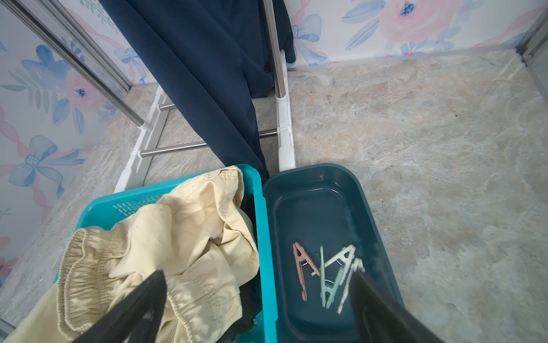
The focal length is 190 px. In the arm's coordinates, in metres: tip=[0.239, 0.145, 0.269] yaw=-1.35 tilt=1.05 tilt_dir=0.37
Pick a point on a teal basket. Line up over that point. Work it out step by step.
Teal basket: at (264, 226)
Where the gripper would land: (304, 296)
Offset right in the picture ≈ -0.038 m
Offset up in the picture ≈ 0.075 m
Picture right, in the arm's axes = (cos(yaw), sin(yaw)) = (cos(-1.35), sin(-1.35)) = (0.219, -0.976)
Picture up, in the arm's axes = (-sin(yaw), cos(yaw)) = (0.976, 0.219)
Move = offset right × picture right + offset up × picture up = -0.038 × (0.219, -0.976) + 0.075 × (0.976, 0.219) = (0.065, 0.054) m
Goal = tip + move = (0.239, 0.145) + (0.065, 0.054) = (0.304, 0.199) m
Distance to move = √(0.065² + 0.054²) = 0.085 m
Lined up to begin with (within 0.02 m)? 0.085 ≥ 0.02, so no
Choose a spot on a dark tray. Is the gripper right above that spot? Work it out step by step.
Dark tray: at (320, 220)
Where the gripper would land: (304, 296)
Offset right in the picture ≈ 0.040 m
Offset up in the picture ≈ 0.111 m
Picture right, in the arm's axes = (cos(yaw), sin(yaw)) = (cos(-1.35), sin(-1.35)) = (0.219, -0.976)
Picture up, in the arm's axes = (-sin(yaw), cos(yaw)) = (0.976, 0.219)
Move = offset right × picture right + offset up × picture up = 0.040 × (0.219, -0.976) + 0.111 × (0.976, 0.219) = (0.117, -0.015) m
Goal = tip + move = (0.239, 0.145) + (0.117, -0.015) = (0.356, 0.130) m
Distance to move = √(0.117² + (-0.015)²) = 0.118 m
Lined up (within 0.02 m)? 0.118 ≥ 0.02, so no
